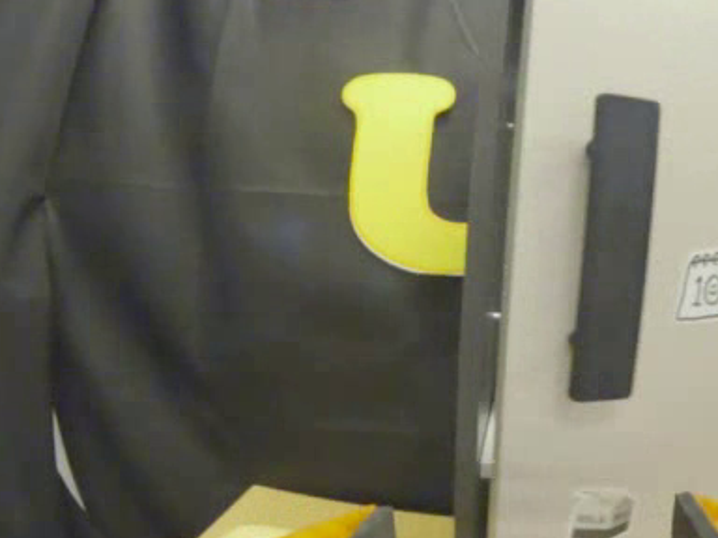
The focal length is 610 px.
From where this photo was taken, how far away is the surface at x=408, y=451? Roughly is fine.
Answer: 34 in
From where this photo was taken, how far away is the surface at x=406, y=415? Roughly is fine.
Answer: 34 in
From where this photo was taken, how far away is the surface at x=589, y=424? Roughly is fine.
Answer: 14 in
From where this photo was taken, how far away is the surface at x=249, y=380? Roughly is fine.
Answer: 36 in
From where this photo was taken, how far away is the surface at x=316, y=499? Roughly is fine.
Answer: 36 in
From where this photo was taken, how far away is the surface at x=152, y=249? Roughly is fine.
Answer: 36 in
